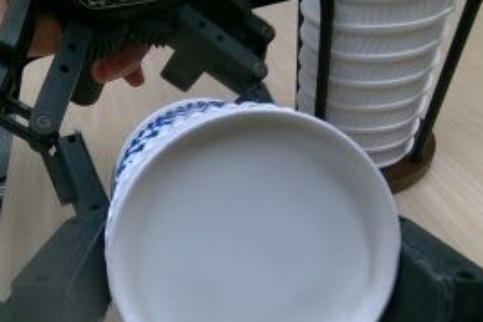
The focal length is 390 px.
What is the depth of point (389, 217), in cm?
7.6
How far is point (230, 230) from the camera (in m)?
0.07
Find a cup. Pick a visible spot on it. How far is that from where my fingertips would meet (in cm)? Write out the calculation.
Where the fingertips would meet: at (227, 233), depth: about 11.2 cm
Cup: at (252, 252), depth: about 7.6 cm
Ahead = object depth - fingertip depth = 7.6 - 11.2 = -3.6 cm
Right of the fingertips: about 0.2 cm
Down from the fingertips: about 0.1 cm
Distance = sqrt(ahead^2 + right^2 + down^2) = sqrt((-3.6)^2 + 0.2^2 + 0.1^2) = 3.6 cm
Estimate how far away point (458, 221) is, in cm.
23.4
